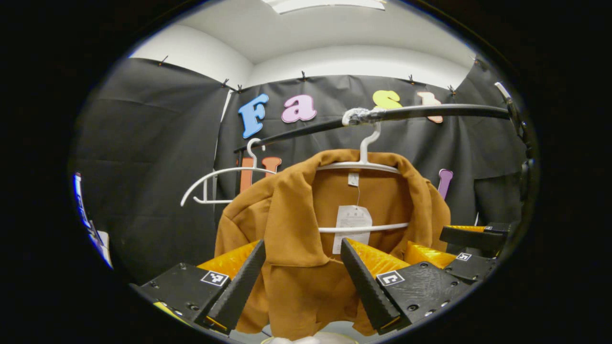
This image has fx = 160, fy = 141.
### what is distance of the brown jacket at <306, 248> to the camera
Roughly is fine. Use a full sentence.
From the lens, the brown jacket at <306, 248> is about 0.16 metres away.

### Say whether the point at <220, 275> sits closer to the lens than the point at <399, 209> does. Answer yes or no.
Yes

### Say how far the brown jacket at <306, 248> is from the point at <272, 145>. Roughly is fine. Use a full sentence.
The distance of the brown jacket at <306, 248> from the point at <272, 145> is about 0.79 metres.

